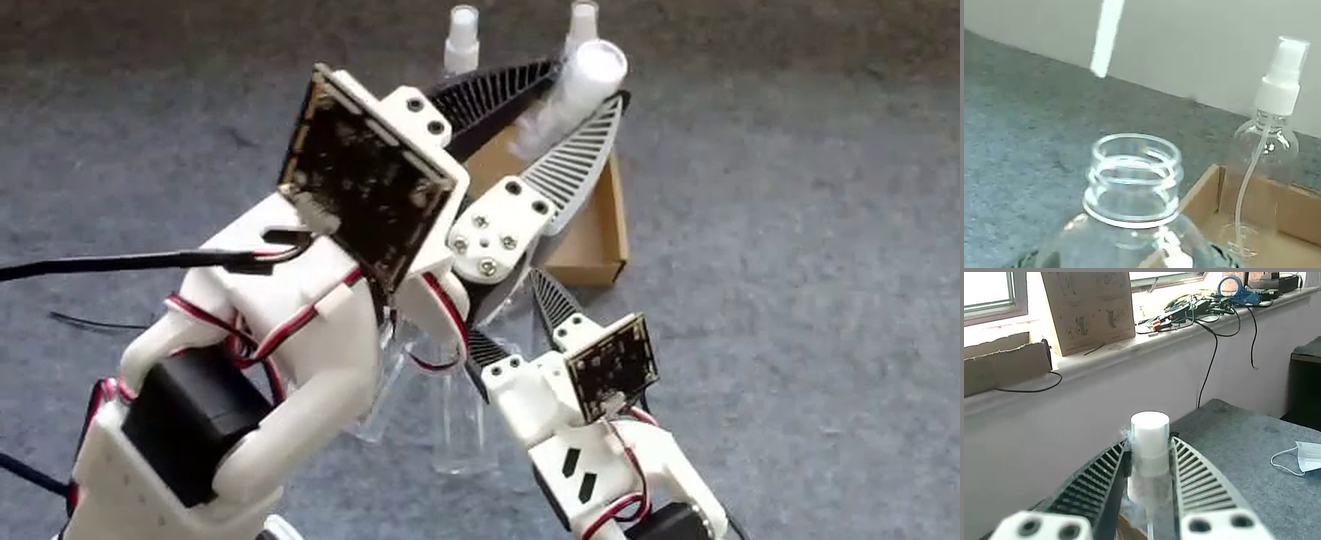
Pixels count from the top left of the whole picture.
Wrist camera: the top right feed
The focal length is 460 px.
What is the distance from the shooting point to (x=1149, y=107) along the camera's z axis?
0.515 m

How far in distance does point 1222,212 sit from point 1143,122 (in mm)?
178

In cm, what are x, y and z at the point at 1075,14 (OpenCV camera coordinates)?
(-8.3, -14.7, 58.3)

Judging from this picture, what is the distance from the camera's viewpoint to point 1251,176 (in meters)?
0.291

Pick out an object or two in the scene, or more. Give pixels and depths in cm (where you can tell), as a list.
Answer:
- shallow brown cardboard box (1312, 212): 32.1 cm
- clear round plastic bottle (1132, 177)

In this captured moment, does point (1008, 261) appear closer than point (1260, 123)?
No

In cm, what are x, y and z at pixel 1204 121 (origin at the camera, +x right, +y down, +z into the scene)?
(6.6, -1.3, 49.2)

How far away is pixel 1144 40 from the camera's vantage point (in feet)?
1.779

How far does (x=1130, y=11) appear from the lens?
53.7 centimetres

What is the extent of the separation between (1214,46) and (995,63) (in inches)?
11.24

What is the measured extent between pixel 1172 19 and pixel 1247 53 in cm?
9.2

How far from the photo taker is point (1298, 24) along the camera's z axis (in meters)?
0.443

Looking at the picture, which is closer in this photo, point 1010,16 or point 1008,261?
point 1008,261

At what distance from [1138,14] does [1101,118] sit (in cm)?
13.2

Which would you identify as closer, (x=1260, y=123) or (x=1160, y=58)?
(x=1260, y=123)

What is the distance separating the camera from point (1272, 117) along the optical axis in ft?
0.885

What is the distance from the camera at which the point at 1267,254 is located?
1.048 feet

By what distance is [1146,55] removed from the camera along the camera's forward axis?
0.549 meters
